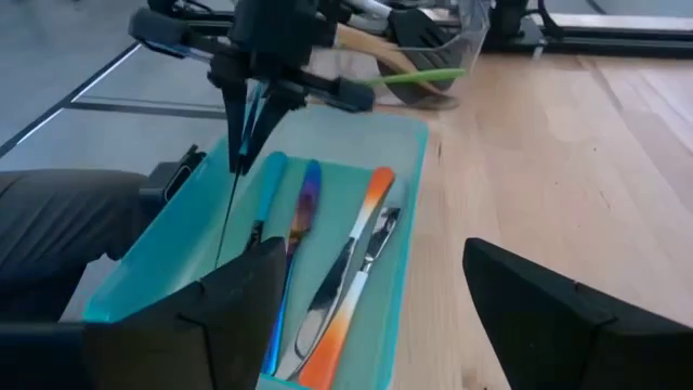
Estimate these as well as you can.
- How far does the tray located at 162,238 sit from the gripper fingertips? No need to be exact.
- 241 millimeters
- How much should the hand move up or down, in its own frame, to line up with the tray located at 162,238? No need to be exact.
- down: 81 millimeters
